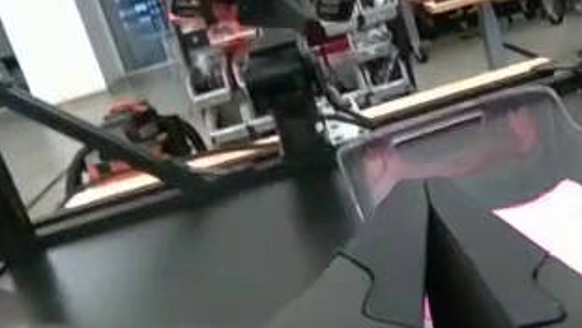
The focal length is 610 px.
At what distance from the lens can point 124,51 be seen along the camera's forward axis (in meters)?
5.353

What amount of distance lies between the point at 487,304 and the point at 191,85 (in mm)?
2381

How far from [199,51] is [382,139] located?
172.8 centimetres

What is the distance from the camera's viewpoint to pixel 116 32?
5.311 m

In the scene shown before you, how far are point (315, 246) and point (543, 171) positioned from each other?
8.82 inches

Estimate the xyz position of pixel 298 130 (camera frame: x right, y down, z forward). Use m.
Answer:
(0.011, -0.042, 0.736)

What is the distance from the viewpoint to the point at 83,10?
17.279ft

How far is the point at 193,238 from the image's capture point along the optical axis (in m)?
0.662

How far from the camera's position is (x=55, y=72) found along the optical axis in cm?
540.1

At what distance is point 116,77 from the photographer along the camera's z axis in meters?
5.441

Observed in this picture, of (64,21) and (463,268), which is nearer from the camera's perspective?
(463,268)

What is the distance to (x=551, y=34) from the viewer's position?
369.8 centimetres

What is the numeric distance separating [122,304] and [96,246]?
0.554 feet

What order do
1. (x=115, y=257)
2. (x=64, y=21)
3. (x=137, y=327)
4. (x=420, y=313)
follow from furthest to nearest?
(x=64, y=21), (x=115, y=257), (x=137, y=327), (x=420, y=313)

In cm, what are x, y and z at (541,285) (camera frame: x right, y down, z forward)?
(2.7, 1.3, 6.5)

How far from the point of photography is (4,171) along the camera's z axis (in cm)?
74.6

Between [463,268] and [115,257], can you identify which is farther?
[115,257]

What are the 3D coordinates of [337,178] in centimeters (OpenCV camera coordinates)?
(5.5, 1.6, 69.5)

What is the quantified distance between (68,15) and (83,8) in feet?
0.464

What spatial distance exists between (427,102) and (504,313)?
751 millimetres

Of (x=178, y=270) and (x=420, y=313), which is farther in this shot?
(x=178, y=270)

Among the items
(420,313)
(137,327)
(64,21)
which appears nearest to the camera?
(420,313)

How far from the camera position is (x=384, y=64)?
2277mm
